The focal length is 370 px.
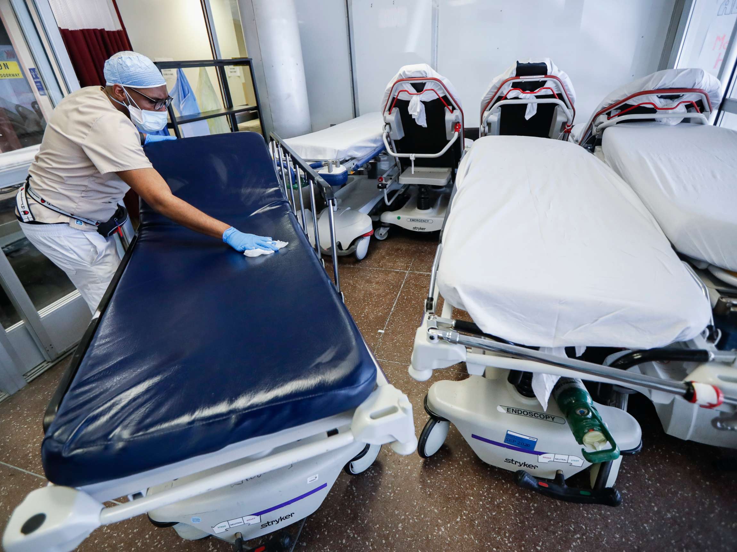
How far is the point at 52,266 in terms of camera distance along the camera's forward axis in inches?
91.7

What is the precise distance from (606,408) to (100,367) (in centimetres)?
154

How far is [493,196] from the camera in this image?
4.71 ft

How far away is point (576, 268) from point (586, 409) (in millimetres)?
426

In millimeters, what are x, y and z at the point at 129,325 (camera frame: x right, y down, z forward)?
(-738, 151, 1112)

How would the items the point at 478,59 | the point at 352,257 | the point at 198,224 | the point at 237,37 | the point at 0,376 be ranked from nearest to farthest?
the point at 198,224
the point at 0,376
the point at 352,257
the point at 478,59
the point at 237,37

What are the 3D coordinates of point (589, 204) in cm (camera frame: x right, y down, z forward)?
(78, -25, 134)

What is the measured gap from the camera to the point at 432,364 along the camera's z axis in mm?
987

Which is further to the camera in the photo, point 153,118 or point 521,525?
point 153,118

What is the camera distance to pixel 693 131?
6.38 ft

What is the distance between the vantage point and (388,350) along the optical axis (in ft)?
6.36

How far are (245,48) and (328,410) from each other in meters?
4.60

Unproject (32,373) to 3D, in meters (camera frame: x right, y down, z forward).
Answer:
(-1.79, 0.52, 1.90)

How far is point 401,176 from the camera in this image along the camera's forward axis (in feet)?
9.56

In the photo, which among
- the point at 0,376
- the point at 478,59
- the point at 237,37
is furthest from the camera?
the point at 237,37

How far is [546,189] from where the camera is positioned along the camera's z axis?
4.85ft

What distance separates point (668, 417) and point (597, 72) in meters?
3.29

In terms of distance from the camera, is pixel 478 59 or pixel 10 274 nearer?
pixel 10 274

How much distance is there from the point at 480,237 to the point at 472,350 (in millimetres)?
362

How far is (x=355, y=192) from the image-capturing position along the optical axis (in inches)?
134

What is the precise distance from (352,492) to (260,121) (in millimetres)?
3375

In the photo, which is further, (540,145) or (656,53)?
(656,53)

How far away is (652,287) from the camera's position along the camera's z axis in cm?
91
